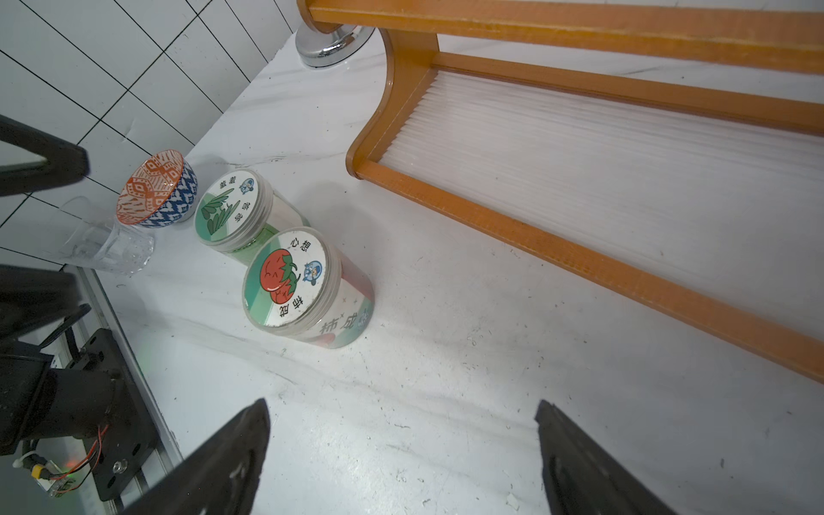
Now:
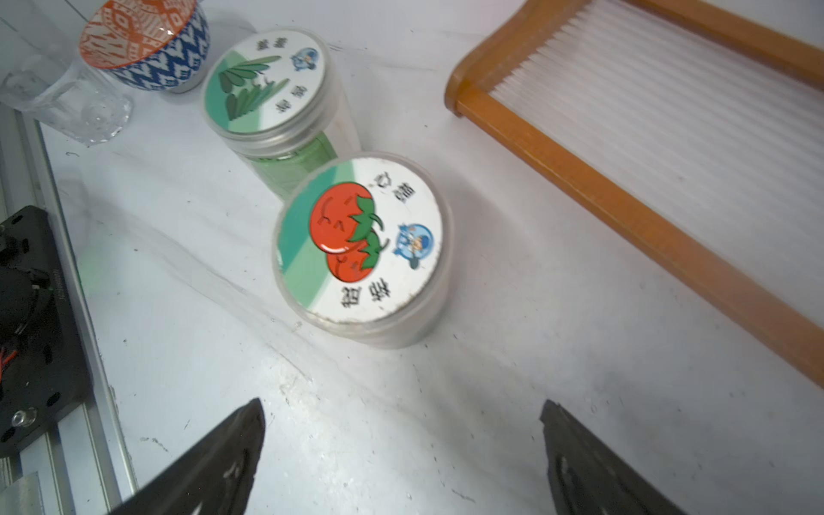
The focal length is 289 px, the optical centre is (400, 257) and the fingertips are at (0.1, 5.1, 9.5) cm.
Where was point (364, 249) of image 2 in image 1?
[289, 283]
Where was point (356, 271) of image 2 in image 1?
[285, 296]
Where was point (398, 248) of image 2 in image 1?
[305, 277]
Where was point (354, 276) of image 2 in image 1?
[285, 299]
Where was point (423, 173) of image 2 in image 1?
[313, 232]
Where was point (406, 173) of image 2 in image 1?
[305, 234]
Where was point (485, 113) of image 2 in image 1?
[373, 175]
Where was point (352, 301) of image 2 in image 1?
[284, 312]
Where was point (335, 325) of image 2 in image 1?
[278, 328]
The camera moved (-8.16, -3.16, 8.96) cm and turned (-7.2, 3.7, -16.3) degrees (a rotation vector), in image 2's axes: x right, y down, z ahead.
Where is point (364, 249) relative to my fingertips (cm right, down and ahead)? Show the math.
Match in image 1: (289, 283)
Lens distortion: small
With the camera's turn undone = (289, 283) rotated by (7.2, -3.7, 16.3) degrees = (269, 211)
Parallax in x = 269 − 364 = -95 px
Pixels from centre = 269 − 400 = -131 px
Depth = (focal length × move right − pixels from centre × move ahead) / parallax = (289 × (-8.16) − (-131) × 8.96) / (-95) = (-2358.24 − (-1173.76)) / (-95) = -1184.48 / (-95) = 12.5 cm
Right of the camera = (x − centre x) × depth / focal length = (364 − 400) × 12.5 / 289 = -1.6 cm
Down from the camera = (y − centre y) × depth / focal length = (249 − 257) × 12.5 / 289 = -0.3 cm
From the fingertips = (right, down, depth) − fingertips = (-1.6, -0.3, 12.5) − (0.1, 5.1, 9.5) = (-1.7, -5.4, 3.0) cm
Between the fingers? no
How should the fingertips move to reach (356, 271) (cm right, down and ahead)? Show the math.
Match in image 1: (285, 296)
Lens distortion: small
With the camera's turn undone = (285, 296) rotated by (7.2, -3.7, 16.3) degrees = (262, 223)
Parallax in x = 262 − 356 = -94 px
Pixels from centre = 262 − 400 = -138 px
Depth = (focal length × move right − pixels from centre × move ahead) / parallax = (289 × (-8.16) − (-138) × 8.96) / (-94) = (-2358.24 − (-1236.48)) / (-94) = -1121.76 / (-94) = 11.9 cm
Right of the camera = (x − centre x) × depth / focal length = (356 − 400) × 11.9 / 289 = -1.8 cm
Down from the camera = (y − centre y) × depth / focal length = (271 − 257) × 11.9 / 289 = 0.6 cm
From the fingertips = (right, down, depth) − fingertips = (-1.8, 0.6, 11.9) − (0.1, 5.1, 9.5) = (-1.9, -4.5, 2.4) cm
Between the fingers? no
